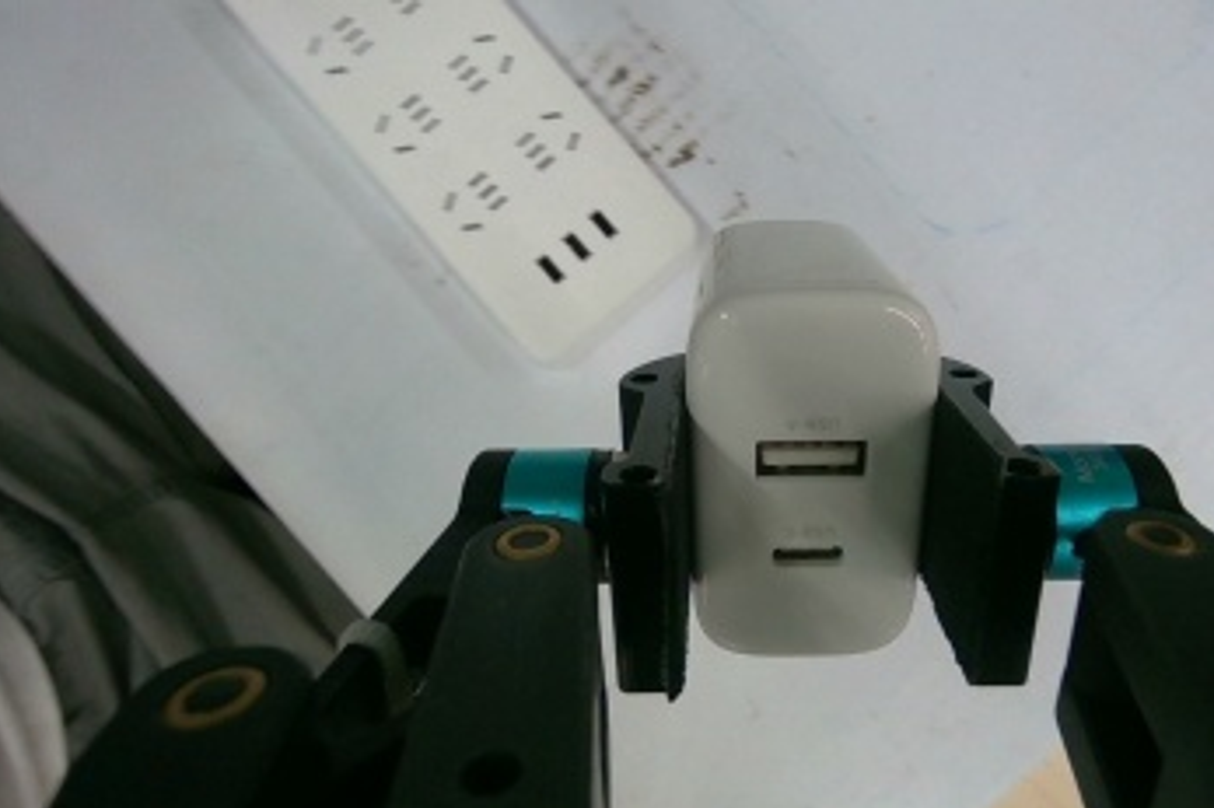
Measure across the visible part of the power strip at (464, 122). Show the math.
Actual size: about 8.8 cm
Opposite edges: (385, 191), (549, 49)
Apparent size = sqrt((549 - 385)^2 + (191 - 49)^2) = 217 px
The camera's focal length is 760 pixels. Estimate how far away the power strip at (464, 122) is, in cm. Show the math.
Distance = focal length * actual size / apparent size = 760 * 8.8 / 217 = 30.8 cm
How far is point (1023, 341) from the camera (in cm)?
34.2
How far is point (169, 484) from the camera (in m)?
0.416
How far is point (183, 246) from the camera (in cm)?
32.8
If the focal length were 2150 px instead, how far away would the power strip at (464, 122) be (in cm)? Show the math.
Distance = focal length * actual size / apparent size = 2150 * 8.8 / 217 = 87.2 cm
